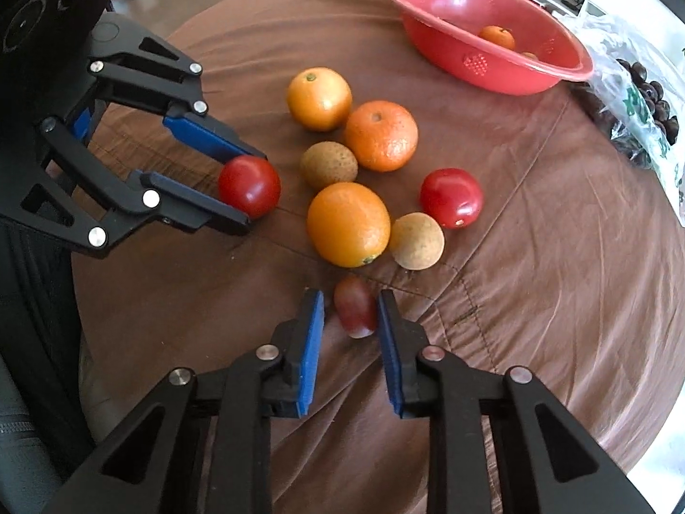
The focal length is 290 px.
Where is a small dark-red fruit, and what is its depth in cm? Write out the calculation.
Position in the image: (355, 307)
Edges: (353, 274), (356, 338)
Apparent size = sqrt((356 - 353)^2 + (338 - 274)^2) = 64 px
Physical size ≈ 2.8 cm
Depth = focal length * physical size / apparent size = 290 * 2.8 / 64 = 12.7 cm
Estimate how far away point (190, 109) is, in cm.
12.1
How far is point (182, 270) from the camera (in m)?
0.13
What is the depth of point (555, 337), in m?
0.12
